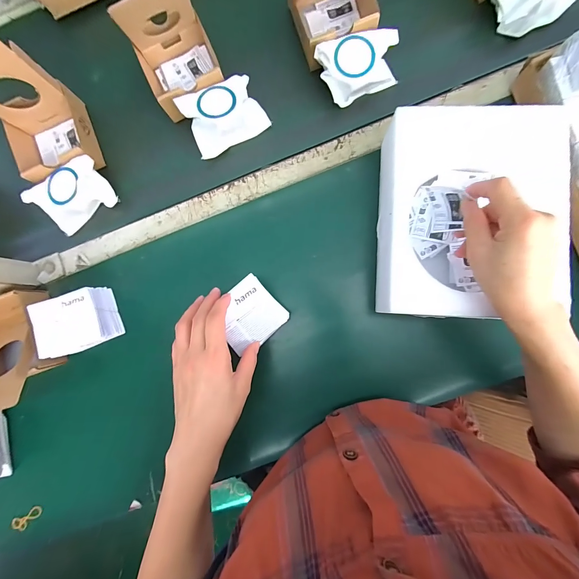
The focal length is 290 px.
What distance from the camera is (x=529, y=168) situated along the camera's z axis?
12.72 inches

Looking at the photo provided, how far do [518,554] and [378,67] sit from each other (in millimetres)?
507

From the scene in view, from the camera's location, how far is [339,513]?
21.3cm

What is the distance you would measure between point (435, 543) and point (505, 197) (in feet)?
0.887

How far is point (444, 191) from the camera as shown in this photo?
310mm

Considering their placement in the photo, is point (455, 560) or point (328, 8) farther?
point (328, 8)

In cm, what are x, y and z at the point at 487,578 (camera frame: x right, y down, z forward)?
(11.2, 16.4, 16.2)

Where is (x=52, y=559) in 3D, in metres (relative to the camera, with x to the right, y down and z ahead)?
(-1.095, 1.248, 1.320)

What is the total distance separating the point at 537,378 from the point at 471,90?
37.9 cm

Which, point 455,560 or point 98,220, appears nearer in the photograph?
point 455,560

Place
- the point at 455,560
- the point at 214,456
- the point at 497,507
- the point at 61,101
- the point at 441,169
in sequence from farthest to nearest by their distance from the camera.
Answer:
the point at 61,101 > the point at 441,169 > the point at 214,456 > the point at 497,507 > the point at 455,560

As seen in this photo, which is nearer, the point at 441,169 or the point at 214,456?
the point at 214,456

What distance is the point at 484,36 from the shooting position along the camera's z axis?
41.0cm

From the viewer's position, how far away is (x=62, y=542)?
1340 mm

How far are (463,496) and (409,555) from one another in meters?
0.059

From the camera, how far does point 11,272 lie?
393mm

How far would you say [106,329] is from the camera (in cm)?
38.8

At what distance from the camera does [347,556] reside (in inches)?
7.40

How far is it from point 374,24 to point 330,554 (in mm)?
564

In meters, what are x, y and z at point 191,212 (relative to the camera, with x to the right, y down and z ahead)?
(-0.145, -0.113, 0.422)

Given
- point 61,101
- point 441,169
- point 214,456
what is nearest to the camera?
point 214,456

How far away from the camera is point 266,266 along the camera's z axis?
44.5 cm

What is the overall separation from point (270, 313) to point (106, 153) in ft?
1.189
